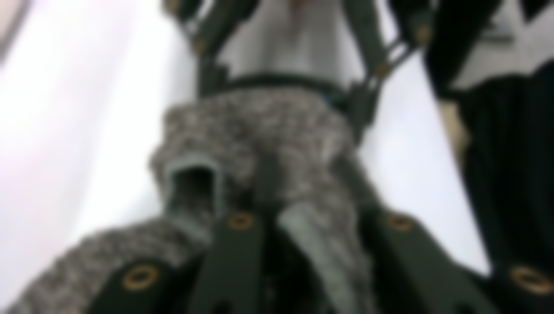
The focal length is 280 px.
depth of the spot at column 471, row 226 0.147 m.
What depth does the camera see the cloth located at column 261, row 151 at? 0.101 m.
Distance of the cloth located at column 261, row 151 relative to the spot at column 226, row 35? 0.072 m.
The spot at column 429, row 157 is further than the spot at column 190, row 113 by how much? 0.061 m.
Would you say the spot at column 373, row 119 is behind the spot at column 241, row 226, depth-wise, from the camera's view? Yes.
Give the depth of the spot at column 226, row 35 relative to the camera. 0.140 m.
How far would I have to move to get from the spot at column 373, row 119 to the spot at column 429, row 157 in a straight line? 0.049 m.
